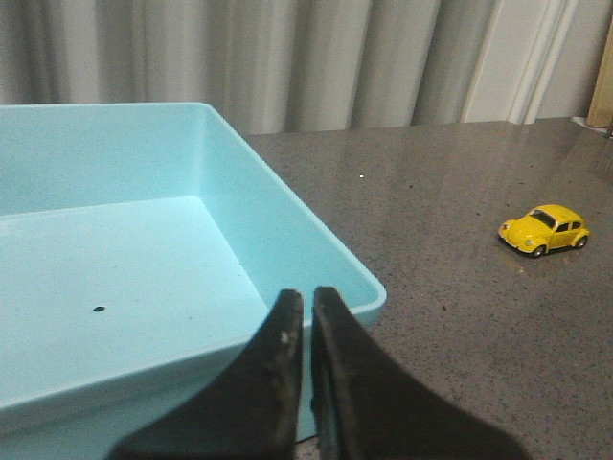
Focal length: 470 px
**fingertips—the blue box at (154, 240) distance? A rough figure will do.**
It measures 33 cm.

